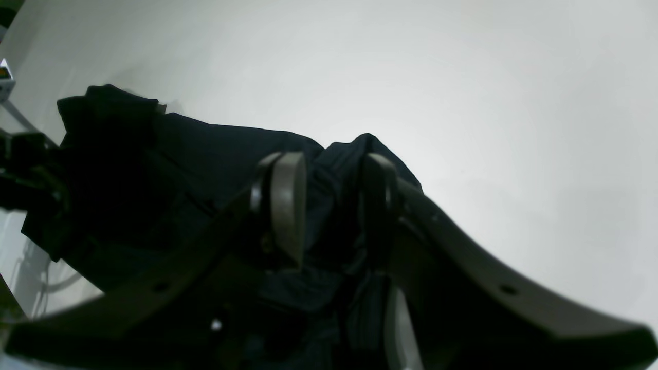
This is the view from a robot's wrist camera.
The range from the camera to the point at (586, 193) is 20.0 centimeters.
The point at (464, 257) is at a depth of 6.3 centimeters.
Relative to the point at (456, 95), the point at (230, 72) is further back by 8.4 centimeters.
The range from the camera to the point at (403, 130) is 24.9 centimeters.
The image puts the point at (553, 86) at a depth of 22.0 centimeters.
